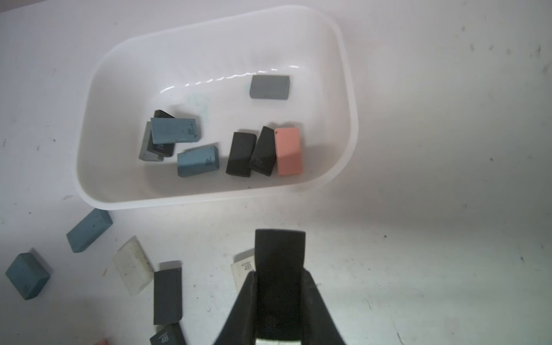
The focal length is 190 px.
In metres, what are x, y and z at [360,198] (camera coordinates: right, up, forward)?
(0.084, -0.026, 0.193)

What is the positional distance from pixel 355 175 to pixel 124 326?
27.7cm

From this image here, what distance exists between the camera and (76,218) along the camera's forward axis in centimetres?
23.5

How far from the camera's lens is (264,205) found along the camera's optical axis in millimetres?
205

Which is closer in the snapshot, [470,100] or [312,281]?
[312,281]

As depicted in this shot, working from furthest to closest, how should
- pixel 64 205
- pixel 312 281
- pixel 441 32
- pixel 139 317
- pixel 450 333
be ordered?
pixel 64 205 → pixel 441 32 → pixel 139 317 → pixel 450 333 → pixel 312 281

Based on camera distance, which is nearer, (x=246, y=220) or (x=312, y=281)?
(x=312, y=281)

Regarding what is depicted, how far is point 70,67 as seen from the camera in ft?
0.974

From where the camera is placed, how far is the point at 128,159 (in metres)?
0.218

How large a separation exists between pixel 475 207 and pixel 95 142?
364 millimetres

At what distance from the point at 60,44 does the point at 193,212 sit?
36.1 cm

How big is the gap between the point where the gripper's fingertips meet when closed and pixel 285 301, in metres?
0.013

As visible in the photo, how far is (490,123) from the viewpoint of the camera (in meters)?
0.192

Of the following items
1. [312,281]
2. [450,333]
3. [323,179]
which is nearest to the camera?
[312,281]

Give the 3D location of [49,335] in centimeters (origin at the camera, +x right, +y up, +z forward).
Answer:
(-24.4, -16.5, 20.7)

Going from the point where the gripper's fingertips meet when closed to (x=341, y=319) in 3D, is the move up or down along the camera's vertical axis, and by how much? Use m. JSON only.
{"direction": "down", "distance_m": 0.073}

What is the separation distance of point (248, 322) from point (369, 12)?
0.318m

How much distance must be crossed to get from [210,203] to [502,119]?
30.9cm

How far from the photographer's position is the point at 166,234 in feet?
0.700

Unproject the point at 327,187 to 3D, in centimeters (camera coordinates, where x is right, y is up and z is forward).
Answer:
(5.3, -1.6, 20.1)

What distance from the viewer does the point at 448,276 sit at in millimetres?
168

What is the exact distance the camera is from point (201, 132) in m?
0.232

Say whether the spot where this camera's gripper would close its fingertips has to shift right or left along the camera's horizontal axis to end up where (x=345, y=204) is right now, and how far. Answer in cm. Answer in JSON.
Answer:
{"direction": "right", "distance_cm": 6.8}

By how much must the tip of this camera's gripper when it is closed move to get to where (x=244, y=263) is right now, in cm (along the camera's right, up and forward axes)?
(-3.1, -3.2, 9.0)

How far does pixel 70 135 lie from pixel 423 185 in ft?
1.437

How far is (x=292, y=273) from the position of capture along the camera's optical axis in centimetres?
8.6
